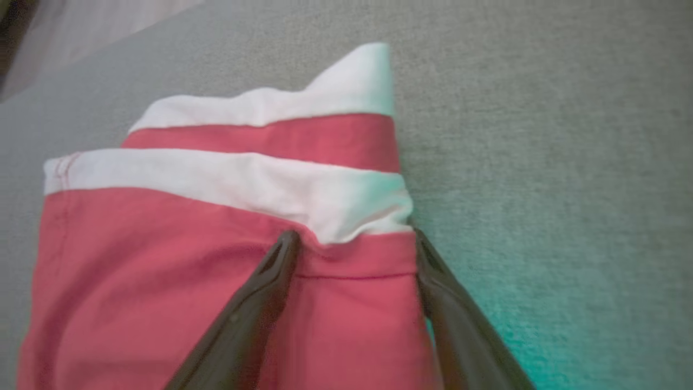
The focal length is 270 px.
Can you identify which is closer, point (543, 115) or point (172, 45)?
point (543, 115)

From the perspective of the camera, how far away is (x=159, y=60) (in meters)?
0.189

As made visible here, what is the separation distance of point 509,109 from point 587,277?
0.209 feet

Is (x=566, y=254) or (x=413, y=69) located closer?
(x=566, y=254)

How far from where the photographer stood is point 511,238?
8.9 centimetres

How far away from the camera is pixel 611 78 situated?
0.092m

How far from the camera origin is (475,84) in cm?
10.6

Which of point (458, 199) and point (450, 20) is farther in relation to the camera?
point (450, 20)

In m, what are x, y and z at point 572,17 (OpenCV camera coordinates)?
(0.092, -0.081, 0.102)

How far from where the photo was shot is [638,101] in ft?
0.286

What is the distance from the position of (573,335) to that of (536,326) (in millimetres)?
10

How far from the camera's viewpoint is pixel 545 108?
0.314ft

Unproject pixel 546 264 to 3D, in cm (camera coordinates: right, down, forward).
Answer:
(6.4, 1.6, 8.5)

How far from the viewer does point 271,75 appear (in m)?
0.143

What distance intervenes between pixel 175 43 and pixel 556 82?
0.237 m

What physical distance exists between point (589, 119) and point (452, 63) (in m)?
0.055

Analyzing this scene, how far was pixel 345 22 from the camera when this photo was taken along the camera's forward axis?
0.139m

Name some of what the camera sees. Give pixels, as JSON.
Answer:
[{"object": "red cloth", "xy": [162, 281]}]
